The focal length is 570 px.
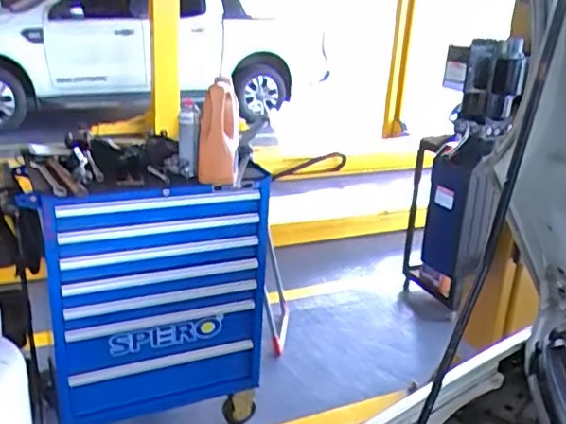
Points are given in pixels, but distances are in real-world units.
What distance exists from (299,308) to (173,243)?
3.827 feet

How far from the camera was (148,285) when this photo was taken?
66.49 inches

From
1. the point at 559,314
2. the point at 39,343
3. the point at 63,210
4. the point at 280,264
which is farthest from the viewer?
the point at 280,264

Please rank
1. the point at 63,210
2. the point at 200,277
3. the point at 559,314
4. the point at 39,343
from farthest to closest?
the point at 39,343 → the point at 200,277 → the point at 63,210 → the point at 559,314

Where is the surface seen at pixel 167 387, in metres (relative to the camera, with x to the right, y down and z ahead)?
(-0.369, 0.559, 1.831)

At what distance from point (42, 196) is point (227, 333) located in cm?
72.0

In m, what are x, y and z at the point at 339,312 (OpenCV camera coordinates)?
(0.262, 0.469, 2.677)

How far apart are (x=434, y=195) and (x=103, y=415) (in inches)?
48.42

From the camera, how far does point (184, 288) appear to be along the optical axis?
171.0 centimetres

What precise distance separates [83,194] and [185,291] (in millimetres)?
441

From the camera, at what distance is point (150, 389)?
1.814 metres

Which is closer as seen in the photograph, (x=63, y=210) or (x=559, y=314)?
(x=559, y=314)

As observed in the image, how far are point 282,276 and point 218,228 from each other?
3.949ft

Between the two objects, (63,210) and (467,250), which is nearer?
(63,210)

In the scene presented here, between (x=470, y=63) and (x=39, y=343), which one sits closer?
(x=470, y=63)

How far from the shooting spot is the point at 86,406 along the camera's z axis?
175.3 centimetres

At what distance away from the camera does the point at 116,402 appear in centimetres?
178.6

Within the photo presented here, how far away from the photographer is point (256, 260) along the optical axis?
176.9 centimetres

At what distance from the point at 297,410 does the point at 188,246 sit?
0.850 m

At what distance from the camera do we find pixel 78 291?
159.4 cm

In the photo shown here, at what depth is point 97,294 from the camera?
164.0 centimetres

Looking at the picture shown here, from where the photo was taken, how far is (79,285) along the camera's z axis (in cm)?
160.4

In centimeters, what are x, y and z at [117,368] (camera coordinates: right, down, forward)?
(-50.1, 47.5, 174.4)
